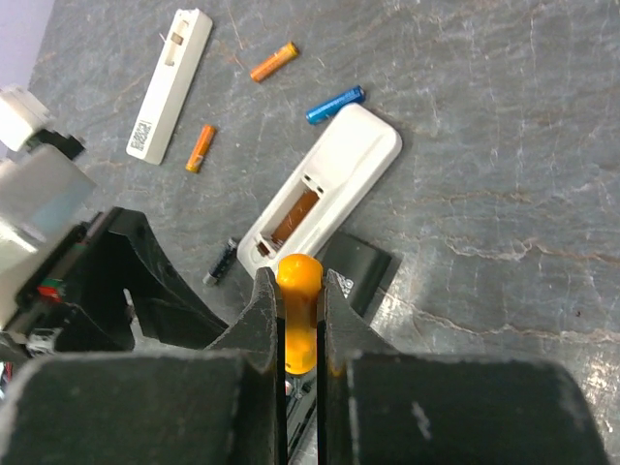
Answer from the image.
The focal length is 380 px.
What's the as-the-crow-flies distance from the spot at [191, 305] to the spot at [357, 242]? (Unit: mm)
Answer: 106 mm
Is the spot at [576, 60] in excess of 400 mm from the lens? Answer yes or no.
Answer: no
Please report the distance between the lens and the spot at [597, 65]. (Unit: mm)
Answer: 184 mm
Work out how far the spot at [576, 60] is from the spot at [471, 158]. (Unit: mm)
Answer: 67 mm
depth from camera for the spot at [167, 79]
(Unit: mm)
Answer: 350 mm
